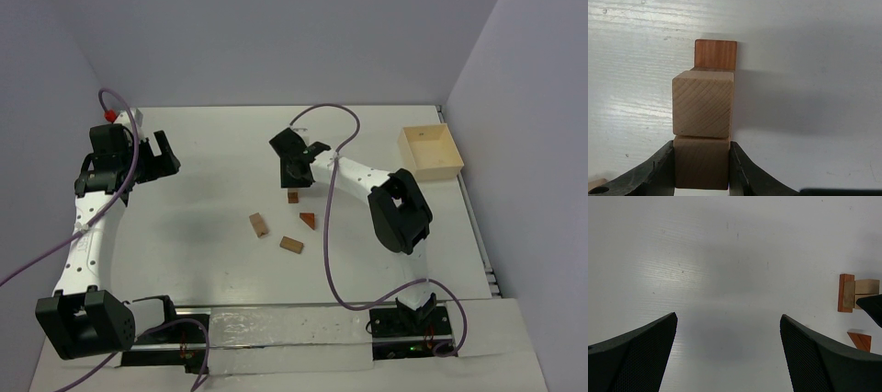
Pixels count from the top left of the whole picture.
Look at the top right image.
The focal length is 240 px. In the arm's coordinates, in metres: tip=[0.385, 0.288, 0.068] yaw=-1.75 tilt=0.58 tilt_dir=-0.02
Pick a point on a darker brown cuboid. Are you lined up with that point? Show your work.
Darker brown cuboid: pixel (701, 163)
Spot straight below the gripper: (702, 147)
Gap right in the picture ≈ 0.002 m
Gap up in the picture ≈ -0.001 m
Picture right, in the arm's axes = (cos(yaw), sin(yaw)) = (cos(-1.75), sin(-1.75)) = (-0.178, -0.984)
Picture up, in the arm's axes = (-sin(yaw), cos(yaw)) = (0.984, -0.178)
Move = gap right × picture right + gap up × picture up = 0.002 × (-0.178, -0.984) + (-0.001) × (0.984, -0.178) = (-0.001, -0.002) m
Goal = tip + move = (0.385, 0.288) + (-0.001, -0.002) = (0.384, 0.286) m
Distance to move = √((-0.001)² + (-0.002)²) = 0.002 m
Lined up (within 0.02 m)? 0.002 < 0.02, so yes
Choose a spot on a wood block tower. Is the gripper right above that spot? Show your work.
Wood block tower: pixel (701, 102)
Spot straight below the gripper: (702, 147)
Gap right in the picture ≈ 0.003 m
Gap up in the picture ≈ 0.032 m
Picture right, in the arm's axes = (cos(yaw), sin(yaw)) = (cos(-1.75), sin(-1.75)) = (-0.178, -0.984)
Picture up, in the arm's axes = (-sin(yaw), cos(yaw)) = (0.984, -0.178)
Move = gap right × picture right + gap up × picture up = 0.003 × (-0.178, -0.984) + 0.032 × (0.984, -0.178) = (0.031, -0.009) m
Goal = tip + move = (0.385, 0.288) + (0.031, -0.009) = (0.416, 0.279) m
Distance to move = √(0.031² + (-0.009)²) = 0.032 m
Lined up (within 0.02 m)? 0.032 ≥ 0.02, so no
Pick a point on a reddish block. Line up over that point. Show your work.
Reddish block: pixel (715, 54)
Spot straight below the gripper: (702, 147)
Gap right in the picture ≈ 0.004 m
Gap up in the picture ≈ 0.053 m
Picture right, in the arm's axes = (cos(yaw), sin(yaw)) = (cos(-1.75), sin(-1.75)) = (-0.178, -0.984)
Picture up, in the arm's axes = (-sin(yaw), cos(yaw)) = (0.984, -0.178)
Move = gap right × picture right + gap up × picture up = 0.004 × (-0.178, -0.984) + 0.053 × (0.984, -0.178) = (0.051, -0.013) m
Goal = tip + move = (0.385, 0.288) + (0.051, -0.013) = (0.436, 0.275) m
Distance to move = √(0.051² + (-0.013)²) = 0.053 m
Already lined up (within 0.02 m)? 0.053 ≥ 0.02, so no
